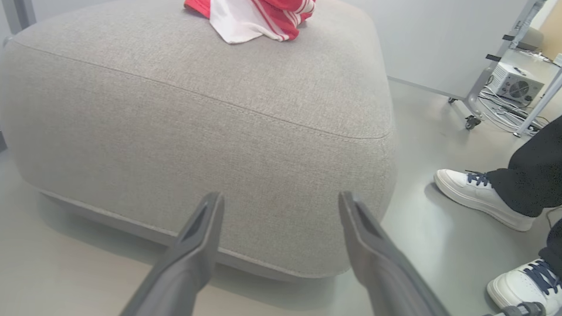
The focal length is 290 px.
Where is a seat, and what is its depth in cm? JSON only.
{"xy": [192, 126], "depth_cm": 32.6}
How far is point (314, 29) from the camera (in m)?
0.511
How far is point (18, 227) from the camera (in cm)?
51.6
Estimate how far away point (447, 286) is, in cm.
60.4
